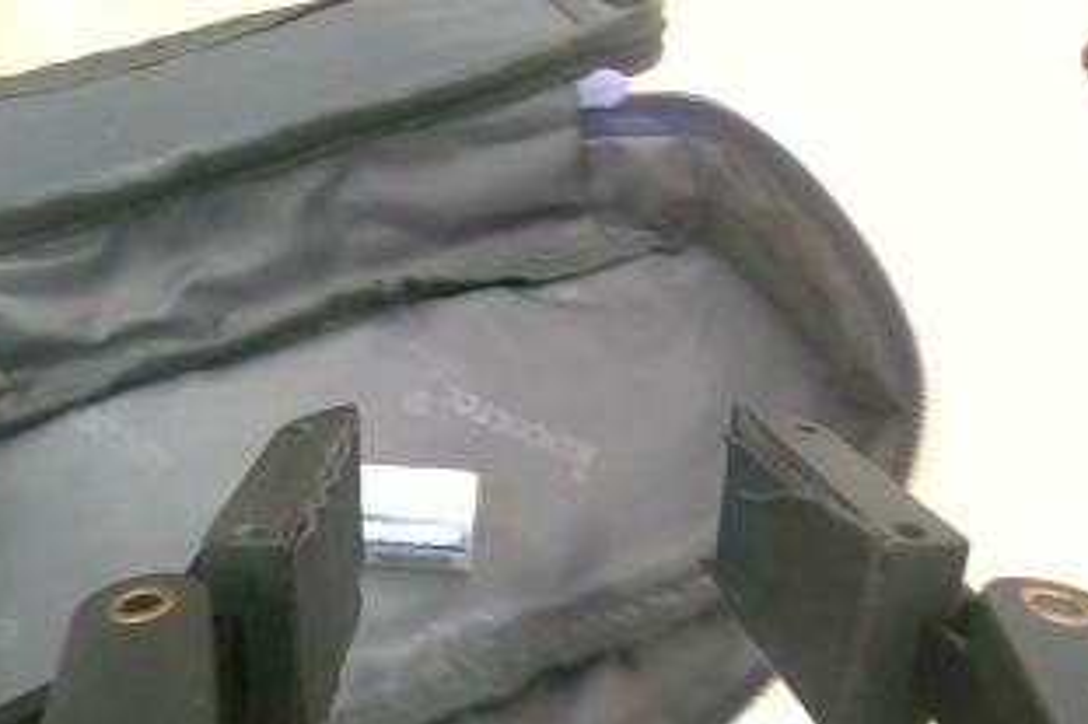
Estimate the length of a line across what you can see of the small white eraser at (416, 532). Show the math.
Physical size ≈ 2.0 cm
Edges: (414, 569), (420, 471)
Size in the image = √((420 - 414)² + (569 - 471)²) = 98 px
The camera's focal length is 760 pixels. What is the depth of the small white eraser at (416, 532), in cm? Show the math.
Depth = focal length × physical size / size in the image = 760 × 2.0 / 98 = 15.5 cm
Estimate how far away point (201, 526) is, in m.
0.16
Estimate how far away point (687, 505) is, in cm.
15.3
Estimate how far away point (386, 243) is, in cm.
19.2
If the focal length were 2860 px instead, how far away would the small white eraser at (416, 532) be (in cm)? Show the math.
Depth = focal length × physical size / size in the image = 2860 × 2.0 / 98 = 58.4 cm
